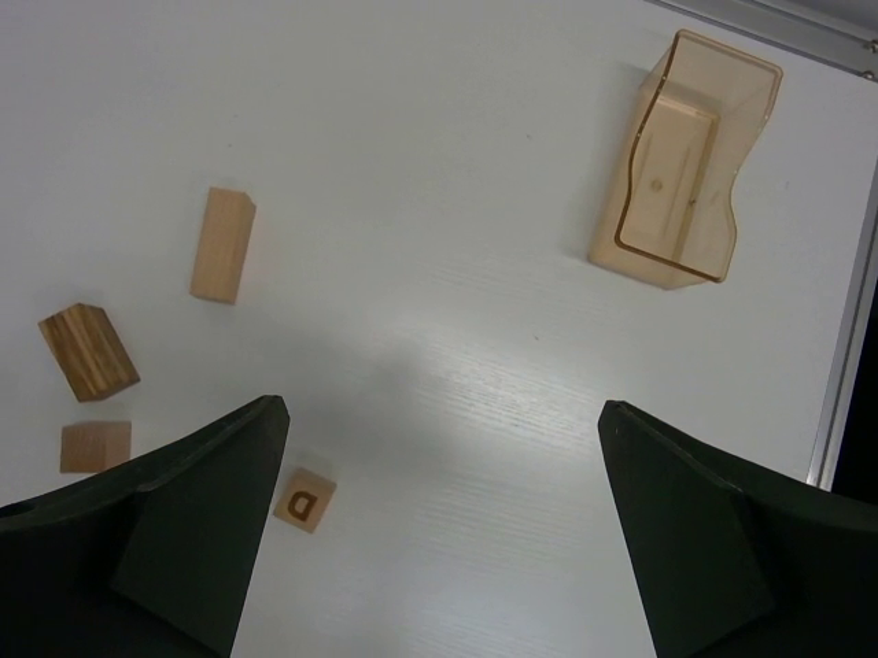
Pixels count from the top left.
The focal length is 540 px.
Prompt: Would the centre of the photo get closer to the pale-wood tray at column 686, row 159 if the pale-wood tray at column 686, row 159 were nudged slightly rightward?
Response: No.

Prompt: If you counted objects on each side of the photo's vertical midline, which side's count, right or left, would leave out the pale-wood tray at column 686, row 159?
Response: Left.

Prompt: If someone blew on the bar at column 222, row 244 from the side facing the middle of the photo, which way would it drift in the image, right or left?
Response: Left.

